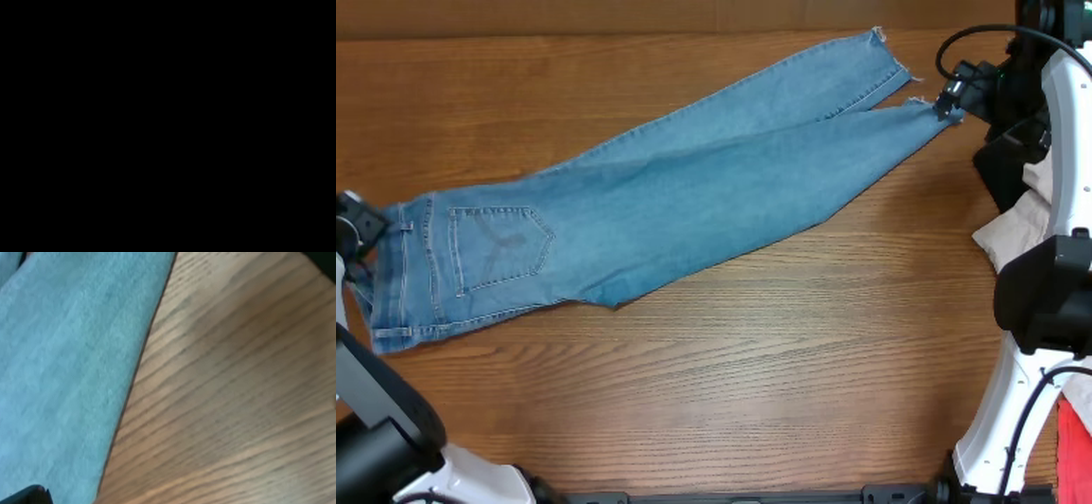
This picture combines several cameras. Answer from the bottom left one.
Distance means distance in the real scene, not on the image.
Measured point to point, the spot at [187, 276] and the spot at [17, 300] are 12.5 cm apart.
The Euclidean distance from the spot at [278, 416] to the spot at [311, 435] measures 3.0 cm.
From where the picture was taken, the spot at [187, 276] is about 23.8 cm away.
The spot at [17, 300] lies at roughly 26.3 cm from the camera.
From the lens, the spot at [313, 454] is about 25.6 cm away.
